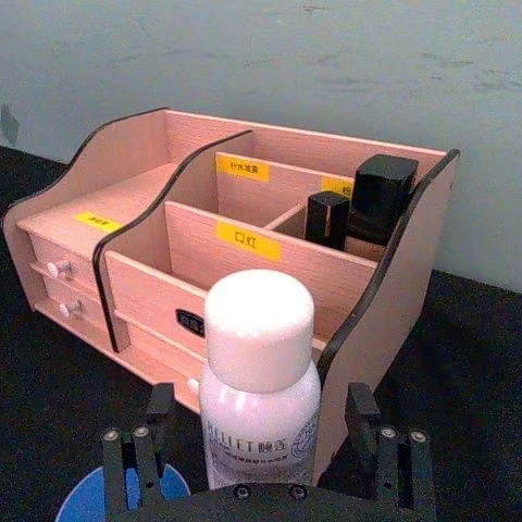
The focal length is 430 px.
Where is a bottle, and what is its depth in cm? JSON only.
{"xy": [259, 385], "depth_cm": 13.3}
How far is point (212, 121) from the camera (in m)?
0.392
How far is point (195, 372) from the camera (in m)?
0.280
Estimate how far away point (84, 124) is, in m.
0.658
